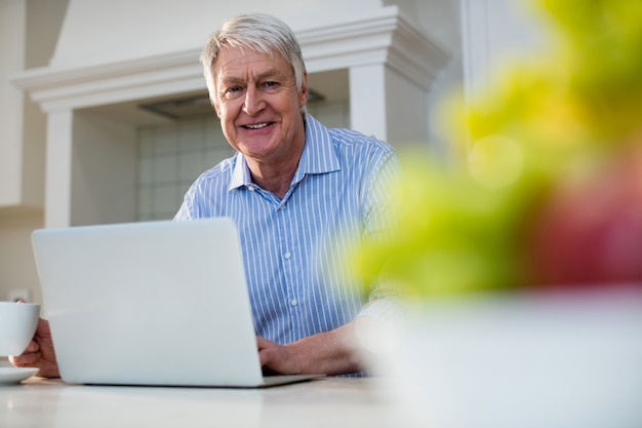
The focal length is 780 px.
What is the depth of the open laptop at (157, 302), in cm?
93.3
